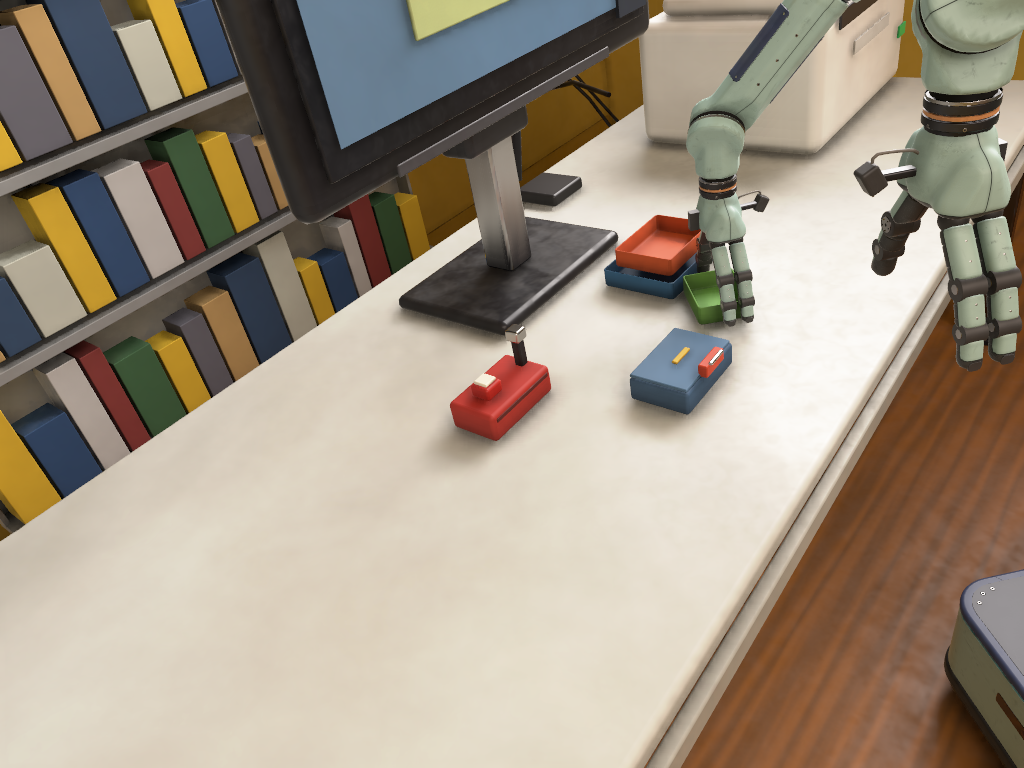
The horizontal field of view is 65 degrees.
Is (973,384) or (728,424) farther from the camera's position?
(973,384)

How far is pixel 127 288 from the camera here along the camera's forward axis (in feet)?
7.085

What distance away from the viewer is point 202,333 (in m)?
2.371

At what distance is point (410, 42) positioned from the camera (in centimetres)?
114.8

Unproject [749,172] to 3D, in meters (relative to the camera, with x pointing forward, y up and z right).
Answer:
(1.847, 0.489, 0.549)

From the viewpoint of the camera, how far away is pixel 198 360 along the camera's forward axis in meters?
2.383

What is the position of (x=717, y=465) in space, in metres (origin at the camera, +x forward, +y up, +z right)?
(1.093, -0.111, 0.281)

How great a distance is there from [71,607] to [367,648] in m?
0.448

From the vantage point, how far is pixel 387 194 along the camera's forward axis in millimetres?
2840

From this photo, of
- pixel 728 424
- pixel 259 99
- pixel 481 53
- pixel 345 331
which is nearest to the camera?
pixel 259 99

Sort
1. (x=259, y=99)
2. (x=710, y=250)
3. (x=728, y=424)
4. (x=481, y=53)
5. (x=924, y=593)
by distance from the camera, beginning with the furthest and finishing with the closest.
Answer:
(x=924, y=593)
(x=710, y=250)
(x=481, y=53)
(x=728, y=424)
(x=259, y=99)

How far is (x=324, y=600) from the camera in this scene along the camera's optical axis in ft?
3.336

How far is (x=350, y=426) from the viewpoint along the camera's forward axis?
131.0cm

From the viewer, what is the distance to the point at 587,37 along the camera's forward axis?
1480 mm

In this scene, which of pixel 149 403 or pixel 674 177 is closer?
pixel 674 177

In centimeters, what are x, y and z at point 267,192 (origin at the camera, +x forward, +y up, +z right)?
(242.5, 58.1, -74.2)

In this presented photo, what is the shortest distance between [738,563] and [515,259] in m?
0.816

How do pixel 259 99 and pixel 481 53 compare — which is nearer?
pixel 259 99

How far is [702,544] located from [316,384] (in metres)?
0.760

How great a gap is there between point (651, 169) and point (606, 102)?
2535mm

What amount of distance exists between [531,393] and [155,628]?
61.4 centimetres

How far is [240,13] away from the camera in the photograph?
0.958 m

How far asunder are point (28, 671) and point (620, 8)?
144.5cm
